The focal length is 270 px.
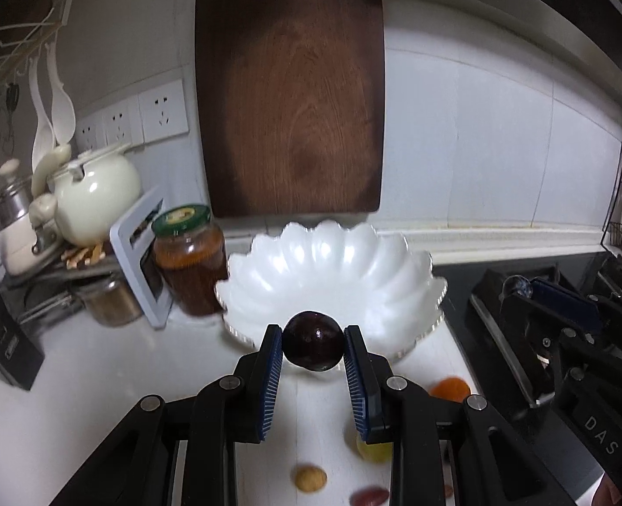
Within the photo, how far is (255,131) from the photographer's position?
0.349m

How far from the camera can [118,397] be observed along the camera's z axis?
0.237 m

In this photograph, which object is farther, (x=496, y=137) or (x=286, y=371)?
(x=496, y=137)

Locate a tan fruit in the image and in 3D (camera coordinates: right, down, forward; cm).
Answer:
(311, 478), at (0.0, 18.4, 16.4)

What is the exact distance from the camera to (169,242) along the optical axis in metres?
0.298

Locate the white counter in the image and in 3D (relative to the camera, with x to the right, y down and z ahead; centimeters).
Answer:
[97, 383], at (-29.4, 17.4, 24.8)

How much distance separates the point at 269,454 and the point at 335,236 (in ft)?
1.106

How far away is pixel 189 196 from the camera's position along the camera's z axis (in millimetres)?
424

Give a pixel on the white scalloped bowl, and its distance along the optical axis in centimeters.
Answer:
(333, 265), 43.4 centimeters

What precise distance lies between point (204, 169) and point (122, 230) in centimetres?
18.8

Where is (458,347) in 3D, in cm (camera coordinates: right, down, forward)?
(19.1, 12.0, 29.4)

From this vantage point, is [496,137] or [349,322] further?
[496,137]

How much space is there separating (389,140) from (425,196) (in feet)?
0.402

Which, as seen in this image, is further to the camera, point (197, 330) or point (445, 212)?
point (445, 212)

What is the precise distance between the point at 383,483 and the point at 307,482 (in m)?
0.070

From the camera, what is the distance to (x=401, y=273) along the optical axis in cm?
38.1

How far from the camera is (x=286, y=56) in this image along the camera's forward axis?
29.2 cm

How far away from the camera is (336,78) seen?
12.27 inches

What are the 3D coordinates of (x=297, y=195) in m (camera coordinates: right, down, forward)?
(-0.021, -0.087, 0.401)

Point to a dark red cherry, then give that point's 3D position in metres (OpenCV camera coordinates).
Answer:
(313,341), at (0.001, 0.037, 0.108)

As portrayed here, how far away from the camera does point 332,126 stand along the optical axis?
0.348 m
